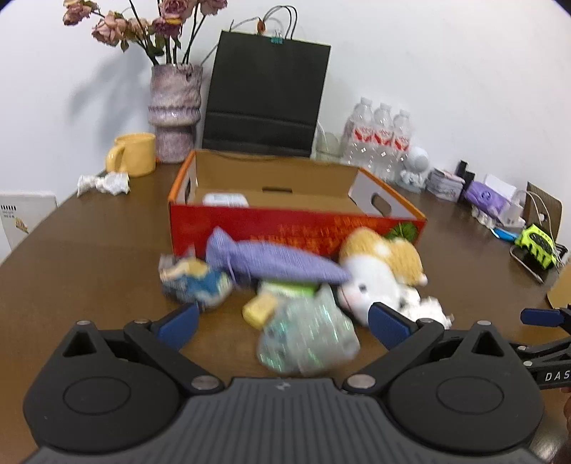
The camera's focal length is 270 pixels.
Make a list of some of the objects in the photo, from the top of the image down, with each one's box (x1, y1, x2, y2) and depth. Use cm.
black paper bag: [202, 31, 330, 157]; 53.1 cm
purple ceramic vase: [148, 64, 202, 163]; 50.8 cm
clear plastic water bottle: [342, 97, 374, 167]; 64.3 cm
clear plastic water bottle: [339, 97, 367, 156]; 67.9 cm
clear plastic water bottle: [371, 103, 396, 182]; 71.0 cm
clear plastic water bottle: [393, 110, 412, 171]; 65.9 cm
yellow mug: [105, 133, 156, 177]; 46.5 cm
red cardboard box: [168, 150, 426, 257]; 48.6 cm
crumpled white tissue: [77, 172, 130, 197]; 41.5 cm
purple tissue pack: [464, 181, 509, 218]; 59.9 cm
orange and white plush toy: [338, 228, 451, 328]; 25.1 cm
crumpled clear plastic bag: [257, 285, 360, 376]; 17.4 cm
yellow sponge: [243, 292, 279, 330]; 23.0 cm
crumpled white tissue: [398, 297, 454, 329]; 23.8 cm

